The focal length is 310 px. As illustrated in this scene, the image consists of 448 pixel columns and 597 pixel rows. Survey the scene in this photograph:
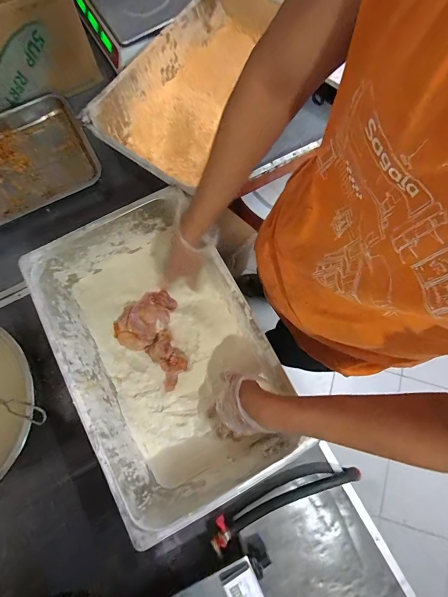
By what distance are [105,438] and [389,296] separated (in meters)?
0.476

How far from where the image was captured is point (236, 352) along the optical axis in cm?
64.8

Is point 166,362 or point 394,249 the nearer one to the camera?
point 394,249

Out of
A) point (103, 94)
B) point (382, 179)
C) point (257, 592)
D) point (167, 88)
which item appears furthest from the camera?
point (167, 88)

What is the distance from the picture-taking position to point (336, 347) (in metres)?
0.523

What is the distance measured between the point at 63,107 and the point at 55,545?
976 millimetres

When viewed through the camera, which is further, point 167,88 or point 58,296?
point 167,88

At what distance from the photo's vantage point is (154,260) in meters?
0.700

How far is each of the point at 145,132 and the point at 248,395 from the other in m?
0.679

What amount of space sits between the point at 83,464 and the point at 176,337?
330mm

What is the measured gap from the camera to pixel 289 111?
15.48 inches

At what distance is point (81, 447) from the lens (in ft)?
2.200

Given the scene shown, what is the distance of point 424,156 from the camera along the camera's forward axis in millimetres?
223

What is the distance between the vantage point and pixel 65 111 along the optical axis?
2.612 ft

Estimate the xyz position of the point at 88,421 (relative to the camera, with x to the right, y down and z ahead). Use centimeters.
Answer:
(-21.9, 20.0, 50.6)

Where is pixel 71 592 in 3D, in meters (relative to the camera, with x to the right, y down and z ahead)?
(-0.262, 0.504, 0.535)

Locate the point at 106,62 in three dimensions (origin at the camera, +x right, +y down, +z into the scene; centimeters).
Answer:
(-31.7, -63.7, 84.4)

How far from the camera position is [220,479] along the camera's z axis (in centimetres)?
53.9

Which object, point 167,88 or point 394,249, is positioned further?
point 167,88

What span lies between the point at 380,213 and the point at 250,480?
0.429 metres

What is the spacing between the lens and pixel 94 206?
2.505 feet

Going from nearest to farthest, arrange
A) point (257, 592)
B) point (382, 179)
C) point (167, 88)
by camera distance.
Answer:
point (382, 179) < point (257, 592) < point (167, 88)

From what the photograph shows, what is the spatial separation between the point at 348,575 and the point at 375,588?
49 mm
